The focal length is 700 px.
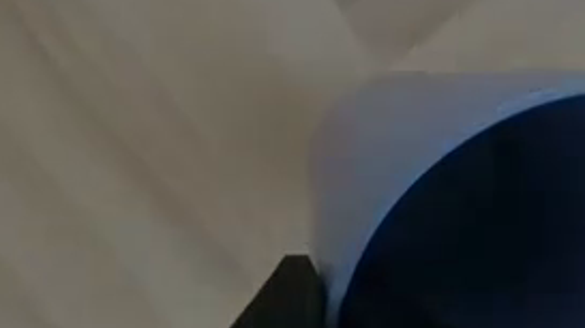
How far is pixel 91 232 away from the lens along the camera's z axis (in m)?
0.24

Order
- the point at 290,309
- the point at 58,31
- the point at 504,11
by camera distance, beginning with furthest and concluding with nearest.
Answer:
1. the point at 504,11
2. the point at 58,31
3. the point at 290,309

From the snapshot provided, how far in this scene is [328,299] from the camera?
3.45 inches

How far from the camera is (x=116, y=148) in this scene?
244mm

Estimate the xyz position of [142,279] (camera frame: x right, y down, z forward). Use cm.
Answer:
(-5.6, 4.3, 25.4)

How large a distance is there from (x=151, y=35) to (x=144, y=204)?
6.1 centimetres

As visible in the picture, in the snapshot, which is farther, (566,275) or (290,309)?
(566,275)

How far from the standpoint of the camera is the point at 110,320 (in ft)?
0.83

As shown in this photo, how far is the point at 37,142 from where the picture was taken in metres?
0.23

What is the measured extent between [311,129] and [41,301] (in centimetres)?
11.8

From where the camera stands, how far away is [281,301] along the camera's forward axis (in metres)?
0.09

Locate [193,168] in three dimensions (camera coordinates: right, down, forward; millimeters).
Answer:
(-37, 2, 255)

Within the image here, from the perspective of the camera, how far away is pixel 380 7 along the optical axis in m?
0.43

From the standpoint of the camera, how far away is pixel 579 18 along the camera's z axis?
1.589 feet

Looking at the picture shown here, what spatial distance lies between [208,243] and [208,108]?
2.00 inches

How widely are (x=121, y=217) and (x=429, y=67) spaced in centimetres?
26.5

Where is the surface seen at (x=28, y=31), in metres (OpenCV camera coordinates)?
(-0.088, -0.044, 0.228)

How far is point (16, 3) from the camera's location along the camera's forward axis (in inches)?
8.87

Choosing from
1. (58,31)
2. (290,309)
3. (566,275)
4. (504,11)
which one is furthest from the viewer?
(504,11)

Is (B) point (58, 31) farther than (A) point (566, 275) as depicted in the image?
Yes

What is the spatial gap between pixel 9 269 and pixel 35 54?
75mm

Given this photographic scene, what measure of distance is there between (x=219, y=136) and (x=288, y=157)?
29mm
